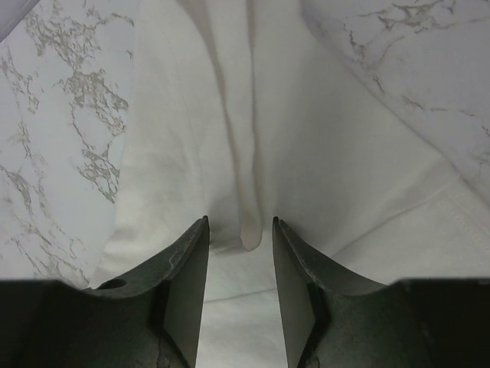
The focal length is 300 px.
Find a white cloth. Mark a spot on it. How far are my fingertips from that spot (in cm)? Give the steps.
Where the fingertips would meet: pixel (239, 226), depth ≈ 14.9 cm
White cloth: pixel (243, 106), depth ≈ 14.6 cm
Forward = object depth - fingertip depth = 14.6 - 14.9 = -0.3 cm
Right of the fingertips ≈ 0.2 cm
Down from the fingertips ≈ -5.9 cm
Total distance = √(forward² + right² + down²) = √((-0.3)² + 0.2² + (-5.9)²) = 5.9 cm
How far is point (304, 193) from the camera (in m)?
0.15
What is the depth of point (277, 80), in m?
0.14
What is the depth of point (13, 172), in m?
0.22
